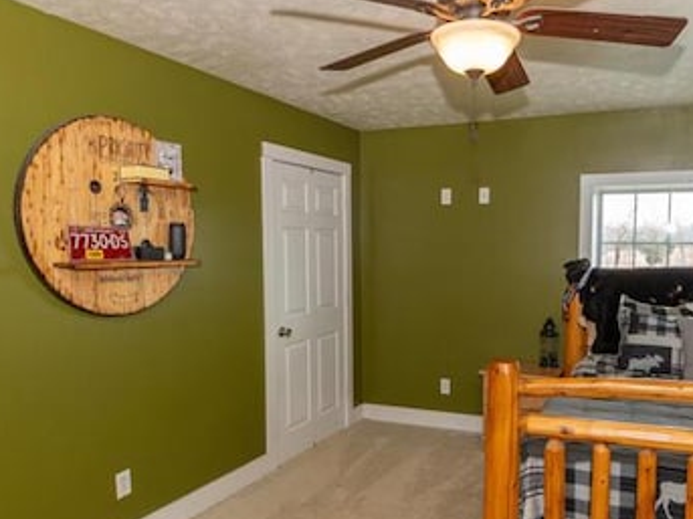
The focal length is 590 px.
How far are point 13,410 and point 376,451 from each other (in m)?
2.18

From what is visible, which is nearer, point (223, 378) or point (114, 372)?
point (114, 372)

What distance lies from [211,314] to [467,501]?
1714 mm

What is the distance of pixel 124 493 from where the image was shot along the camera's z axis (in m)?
2.85

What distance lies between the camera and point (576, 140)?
12.6 ft

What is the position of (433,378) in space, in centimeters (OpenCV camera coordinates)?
(67, 91, 442)

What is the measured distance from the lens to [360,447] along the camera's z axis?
4024mm

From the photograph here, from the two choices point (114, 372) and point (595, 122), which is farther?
point (595, 122)

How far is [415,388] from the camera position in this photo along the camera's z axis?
451 cm

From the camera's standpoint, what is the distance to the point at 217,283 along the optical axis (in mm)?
3382

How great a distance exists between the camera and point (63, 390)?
2.63m

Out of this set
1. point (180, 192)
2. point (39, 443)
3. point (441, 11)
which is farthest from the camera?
point (180, 192)

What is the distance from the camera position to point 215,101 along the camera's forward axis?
338cm

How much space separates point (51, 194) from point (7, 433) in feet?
3.02

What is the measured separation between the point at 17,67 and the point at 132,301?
3.31 ft

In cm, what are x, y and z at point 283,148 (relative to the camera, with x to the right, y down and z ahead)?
(-36, -67, 385)

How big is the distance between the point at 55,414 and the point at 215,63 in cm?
177

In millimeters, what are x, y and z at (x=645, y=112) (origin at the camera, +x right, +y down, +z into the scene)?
(1921, -948, 3620)

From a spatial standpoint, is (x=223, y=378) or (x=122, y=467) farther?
(x=223, y=378)

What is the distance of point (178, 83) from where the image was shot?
10.4ft

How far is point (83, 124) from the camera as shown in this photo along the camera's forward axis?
2714 millimetres

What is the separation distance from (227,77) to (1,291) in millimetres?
1593

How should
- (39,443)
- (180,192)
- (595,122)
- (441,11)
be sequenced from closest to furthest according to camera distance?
1. (441,11)
2. (39,443)
3. (180,192)
4. (595,122)
